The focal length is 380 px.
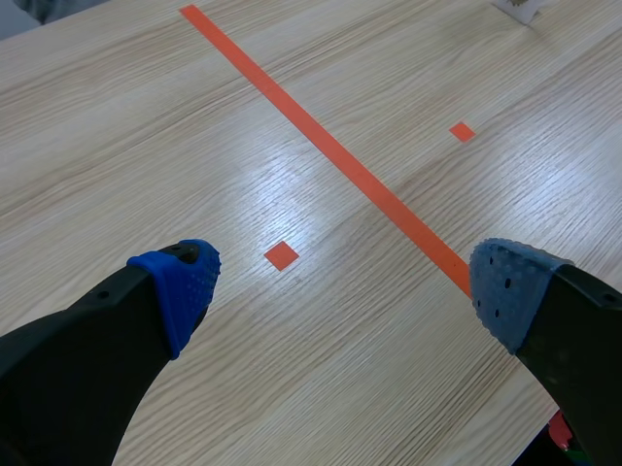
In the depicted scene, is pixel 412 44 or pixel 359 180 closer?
pixel 359 180

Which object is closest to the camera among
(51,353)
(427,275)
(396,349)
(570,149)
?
(51,353)

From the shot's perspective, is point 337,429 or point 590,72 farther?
point 590,72

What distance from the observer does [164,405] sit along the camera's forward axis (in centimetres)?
25.1

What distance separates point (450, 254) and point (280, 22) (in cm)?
31.6

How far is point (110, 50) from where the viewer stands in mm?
397

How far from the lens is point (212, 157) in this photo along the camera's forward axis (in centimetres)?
34.0

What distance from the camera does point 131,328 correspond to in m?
0.083

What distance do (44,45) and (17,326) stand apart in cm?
30.7

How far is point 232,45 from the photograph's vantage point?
1.329 ft

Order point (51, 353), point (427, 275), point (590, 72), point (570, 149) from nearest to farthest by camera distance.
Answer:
point (51, 353)
point (427, 275)
point (570, 149)
point (590, 72)

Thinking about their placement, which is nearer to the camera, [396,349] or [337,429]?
[337,429]

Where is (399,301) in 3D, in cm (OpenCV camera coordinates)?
(6.4, 4.6, 28.7)

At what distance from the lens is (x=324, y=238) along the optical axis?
12.14 inches

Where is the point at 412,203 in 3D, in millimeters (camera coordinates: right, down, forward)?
(84, -32, 326)

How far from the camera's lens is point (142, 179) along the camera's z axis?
1.078ft

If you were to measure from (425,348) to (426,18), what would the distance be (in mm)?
370

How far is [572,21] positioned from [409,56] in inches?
8.13

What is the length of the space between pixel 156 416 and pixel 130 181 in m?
0.193

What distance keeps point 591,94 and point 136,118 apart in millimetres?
453

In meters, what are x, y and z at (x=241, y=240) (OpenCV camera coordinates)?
(-0.058, 0.000, 0.306)

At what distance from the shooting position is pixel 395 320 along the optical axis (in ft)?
0.921

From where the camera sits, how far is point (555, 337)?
85mm
